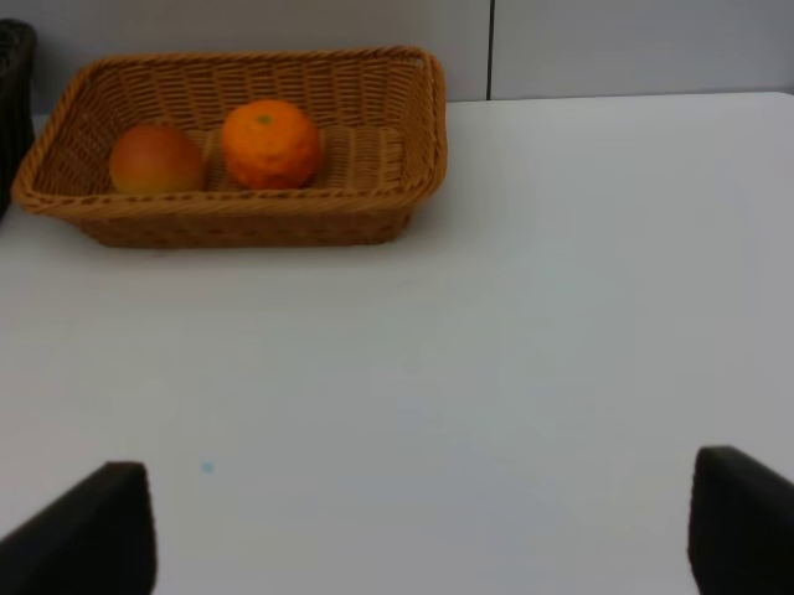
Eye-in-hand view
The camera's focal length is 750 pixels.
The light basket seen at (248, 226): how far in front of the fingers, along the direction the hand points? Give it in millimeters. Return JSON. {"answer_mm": 417}
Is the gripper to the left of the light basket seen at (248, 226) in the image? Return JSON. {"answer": false}
